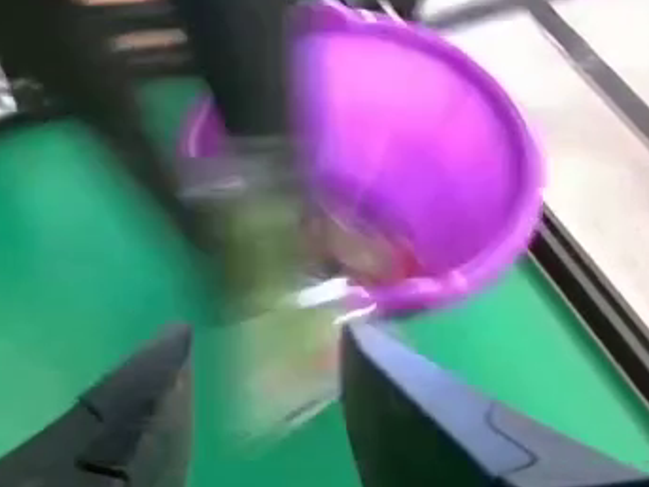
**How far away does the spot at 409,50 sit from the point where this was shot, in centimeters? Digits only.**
33.9

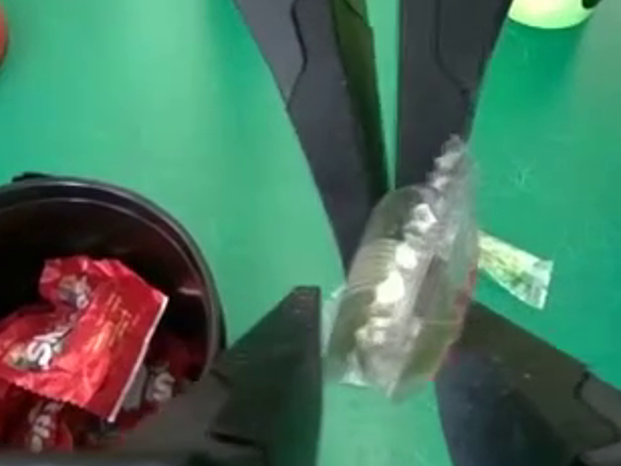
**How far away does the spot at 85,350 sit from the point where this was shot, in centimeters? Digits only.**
31.5

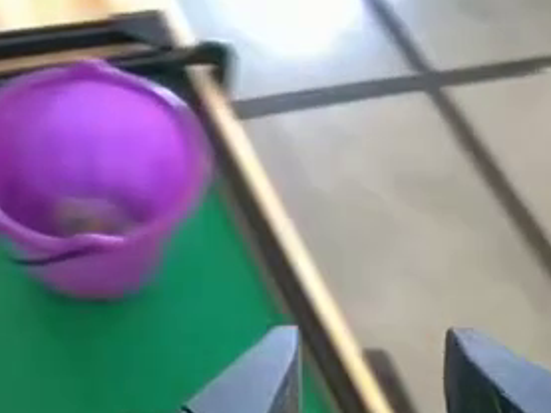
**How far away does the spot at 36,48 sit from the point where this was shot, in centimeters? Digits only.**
70.1

